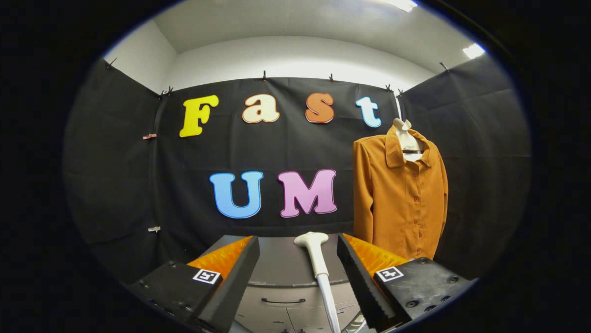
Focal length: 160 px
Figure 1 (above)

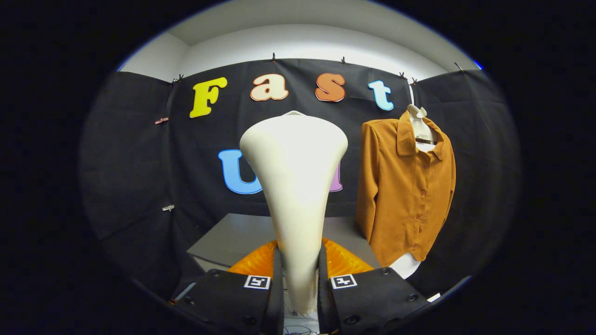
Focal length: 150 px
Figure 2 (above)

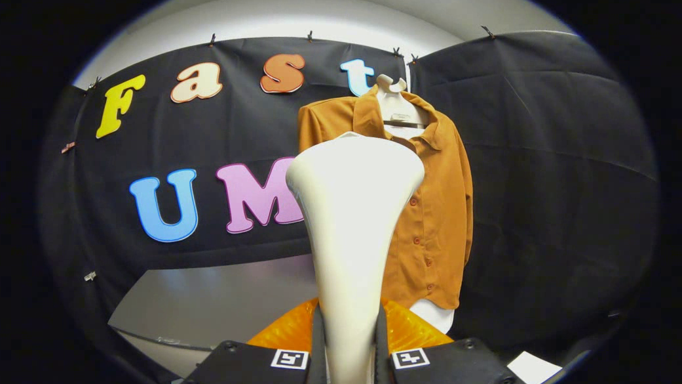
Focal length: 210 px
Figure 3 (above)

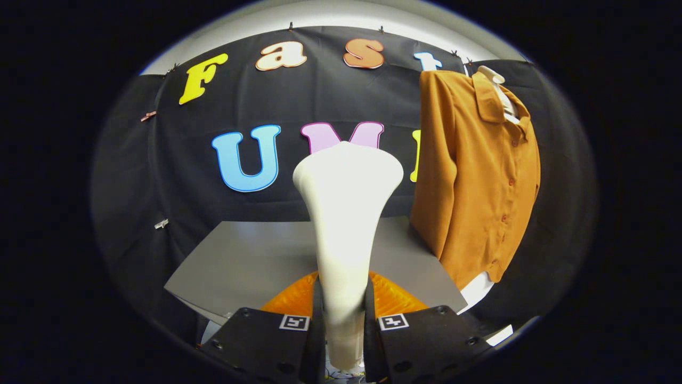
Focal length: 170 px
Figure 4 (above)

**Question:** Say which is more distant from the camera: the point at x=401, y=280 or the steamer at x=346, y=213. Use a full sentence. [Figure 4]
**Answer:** Comparing the steamer at x=346, y=213 and the point at x=401, y=280, the more distant object is the point at x=401, y=280.

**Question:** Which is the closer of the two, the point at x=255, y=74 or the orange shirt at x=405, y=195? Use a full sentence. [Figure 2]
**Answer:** Comparing how far the point at x=255, y=74 and the orange shirt at x=405, y=195 are from the camera, the nearer is the orange shirt at x=405, y=195.

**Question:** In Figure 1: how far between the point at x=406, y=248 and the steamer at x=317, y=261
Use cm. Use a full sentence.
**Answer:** The real-world distance between the point at x=406, y=248 and the steamer at x=317, y=261 is approximately 35.8 cm.

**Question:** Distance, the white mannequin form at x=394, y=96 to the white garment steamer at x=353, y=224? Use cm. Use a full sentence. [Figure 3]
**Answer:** The 3D distance between the white mannequin form at x=394, y=96 and the white garment steamer at x=353, y=224 comes to 46.7 cm.

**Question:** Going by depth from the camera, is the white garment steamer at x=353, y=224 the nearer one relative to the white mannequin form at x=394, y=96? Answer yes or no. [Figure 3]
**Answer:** yes

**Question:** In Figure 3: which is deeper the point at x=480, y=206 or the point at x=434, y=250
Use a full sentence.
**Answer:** Between the point at x=480, y=206 and the point at x=434, y=250, the more distant from the lens is the point at x=480, y=206.

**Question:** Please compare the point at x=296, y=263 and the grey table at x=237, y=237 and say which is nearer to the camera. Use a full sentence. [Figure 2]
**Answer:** The nearer to the camera, of the point at x=296, y=263 and the grey table at x=237, y=237, is the point at x=296, y=263.

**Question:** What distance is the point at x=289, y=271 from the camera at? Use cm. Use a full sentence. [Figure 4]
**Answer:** Judging by eye, the point at x=289, y=271 is 27.8 cm from the camera.

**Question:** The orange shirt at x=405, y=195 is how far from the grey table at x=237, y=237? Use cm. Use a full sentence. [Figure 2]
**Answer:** Taking depth into account, the grey table at x=237, y=237 and the orange shirt at x=405, y=195 are 57.7 cm apart.

